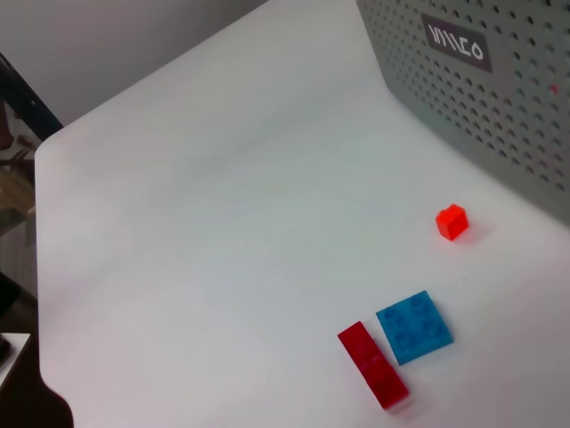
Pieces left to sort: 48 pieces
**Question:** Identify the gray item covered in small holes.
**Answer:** It looks like a perforated plastic bin or basket.

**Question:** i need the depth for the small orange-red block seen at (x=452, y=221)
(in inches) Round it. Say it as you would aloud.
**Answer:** thirteen inches

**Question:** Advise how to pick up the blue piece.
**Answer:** Grip it gently by opposite sides.

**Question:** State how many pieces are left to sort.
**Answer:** 48 pieces

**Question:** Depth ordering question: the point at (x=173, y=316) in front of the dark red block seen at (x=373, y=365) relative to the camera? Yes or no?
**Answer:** no

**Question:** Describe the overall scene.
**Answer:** A few small colored pieces lie on a white tabletop with rounded corners. A gray panel full of small holes, with a dark label on it, stands at the upper right. Much of the table is empty.

